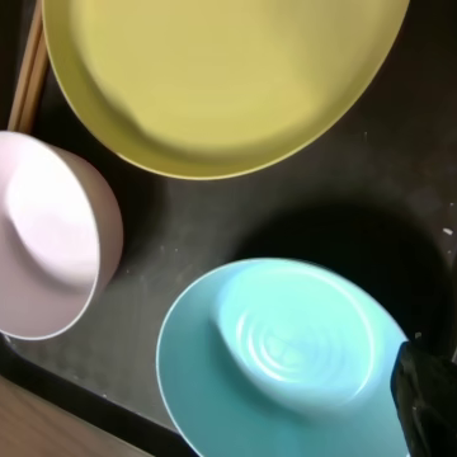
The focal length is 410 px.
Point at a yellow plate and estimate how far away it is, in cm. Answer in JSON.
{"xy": [208, 83], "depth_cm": 22.0}
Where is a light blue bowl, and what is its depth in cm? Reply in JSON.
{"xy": [251, 408], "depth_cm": 23.4}
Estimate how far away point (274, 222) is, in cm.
22.1
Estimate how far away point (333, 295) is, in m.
0.211
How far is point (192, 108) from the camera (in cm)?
22.6
